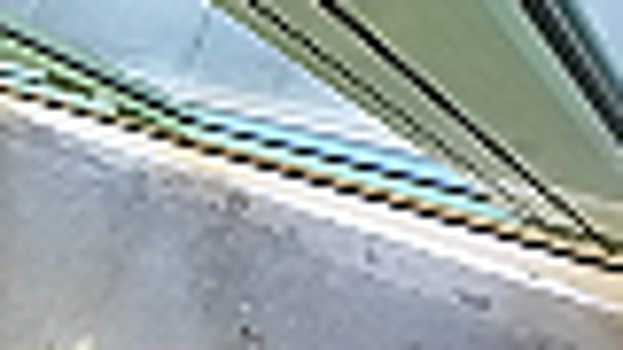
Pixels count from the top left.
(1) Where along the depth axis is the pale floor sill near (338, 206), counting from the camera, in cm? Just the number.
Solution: 147.0
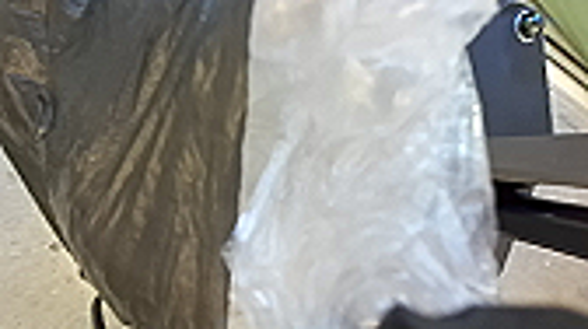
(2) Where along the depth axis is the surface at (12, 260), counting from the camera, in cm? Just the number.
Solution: 54.9
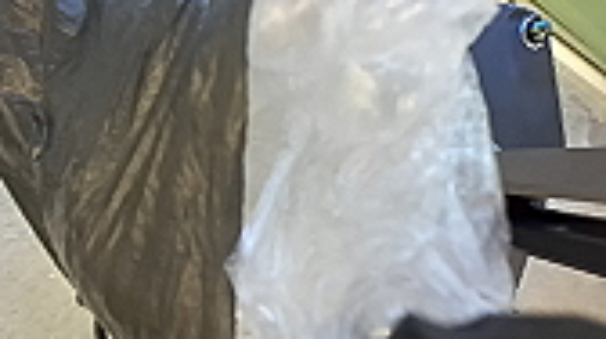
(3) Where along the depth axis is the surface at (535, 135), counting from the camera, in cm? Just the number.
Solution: 51.5
